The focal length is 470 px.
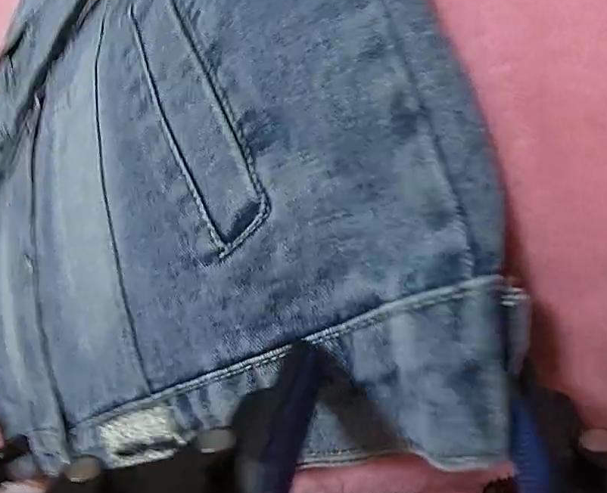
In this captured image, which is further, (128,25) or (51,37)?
(51,37)

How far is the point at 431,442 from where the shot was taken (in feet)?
0.328

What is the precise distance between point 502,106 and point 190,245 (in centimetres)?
10.6

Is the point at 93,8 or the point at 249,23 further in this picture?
the point at 93,8

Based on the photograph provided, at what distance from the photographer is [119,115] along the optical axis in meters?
0.187

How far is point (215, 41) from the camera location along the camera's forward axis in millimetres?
145

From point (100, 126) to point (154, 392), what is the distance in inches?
4.76

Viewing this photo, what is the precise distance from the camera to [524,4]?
0.085m

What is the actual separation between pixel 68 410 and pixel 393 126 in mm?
242

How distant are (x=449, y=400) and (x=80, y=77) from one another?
24.6cm

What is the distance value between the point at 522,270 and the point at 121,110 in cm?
17.1

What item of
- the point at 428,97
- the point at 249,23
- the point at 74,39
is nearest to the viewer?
the point at 428,97

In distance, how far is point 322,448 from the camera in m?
0.125

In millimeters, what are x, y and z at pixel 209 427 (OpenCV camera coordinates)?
(-36, 64, 155)

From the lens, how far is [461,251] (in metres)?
0.095

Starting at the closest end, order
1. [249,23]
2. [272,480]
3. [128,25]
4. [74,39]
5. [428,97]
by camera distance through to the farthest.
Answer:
1. [272,480]
2. [428,97]
3. [249,23]
4. [128,25]
5. [74,39]

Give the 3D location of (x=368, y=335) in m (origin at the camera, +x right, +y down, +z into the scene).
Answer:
(0.015, 0.022, 0.110)

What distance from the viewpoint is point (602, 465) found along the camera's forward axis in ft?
0.194

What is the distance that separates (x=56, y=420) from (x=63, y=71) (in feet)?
0.714

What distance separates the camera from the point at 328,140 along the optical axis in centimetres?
11.7

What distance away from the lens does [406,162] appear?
103mm

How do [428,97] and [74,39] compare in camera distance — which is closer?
[428,97]

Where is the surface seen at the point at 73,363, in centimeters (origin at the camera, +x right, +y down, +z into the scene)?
(-12.6, 6.2, 22.3)
